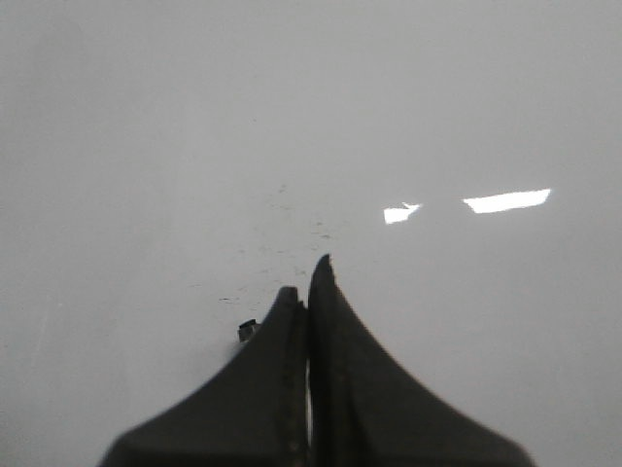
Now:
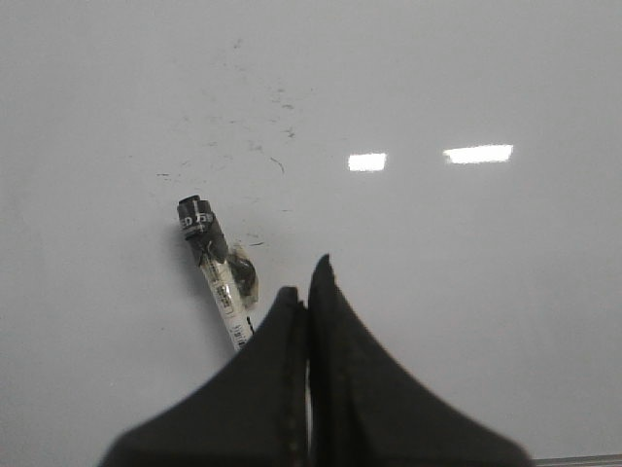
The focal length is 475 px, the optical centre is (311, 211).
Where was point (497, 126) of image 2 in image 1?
[507, 245]
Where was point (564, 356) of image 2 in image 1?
[588, 451]
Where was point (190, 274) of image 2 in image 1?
hidden
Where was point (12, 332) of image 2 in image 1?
[102, 441]
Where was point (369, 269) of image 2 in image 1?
hidden
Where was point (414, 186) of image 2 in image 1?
[439, 299]
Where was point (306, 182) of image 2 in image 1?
hidden
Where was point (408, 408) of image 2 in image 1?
on the gripper
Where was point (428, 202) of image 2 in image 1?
[452, 314]
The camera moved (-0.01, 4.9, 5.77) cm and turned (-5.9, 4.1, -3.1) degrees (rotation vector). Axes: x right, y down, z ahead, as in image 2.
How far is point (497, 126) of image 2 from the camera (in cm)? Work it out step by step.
Same point in image 1: (507, 245)
Lens distortion: small
With the camera's turn undone = (507, 245) rotated by (5.9, -4.1, 3.1) degrees = (467, 205)
Shift in y = 205 - 126 = 79 px
Pixels from centre = 205 - 211 = -6 px
Depth = (focal length * move down - pixels from centre * move ahead) / shift = (475 * 4.9 - (-6) * 5.77) / 79 = (2327.5 - (-34.62)) / 79 = 2362.12 / 79 = 29.9 cm
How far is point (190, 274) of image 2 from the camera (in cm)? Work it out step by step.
Same point in image 1: hidden, so can't triangulate
Depth by eye: about 30.8 cm
